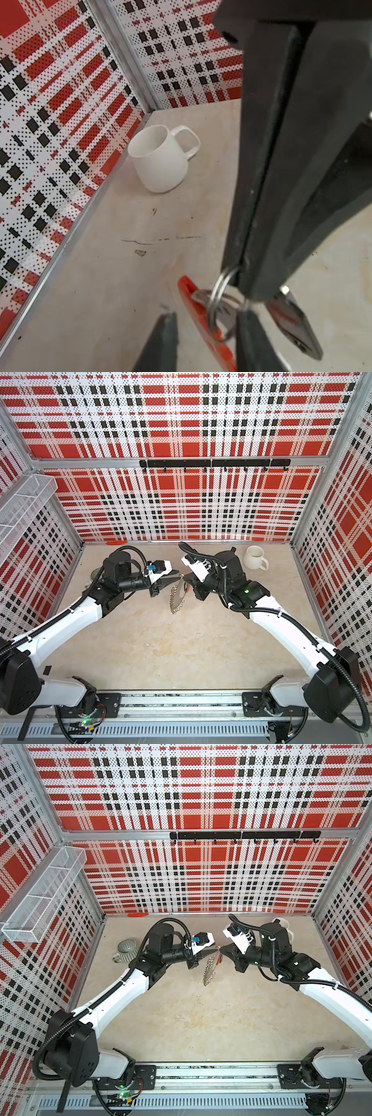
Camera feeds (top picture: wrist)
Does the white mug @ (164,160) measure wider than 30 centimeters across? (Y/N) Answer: N
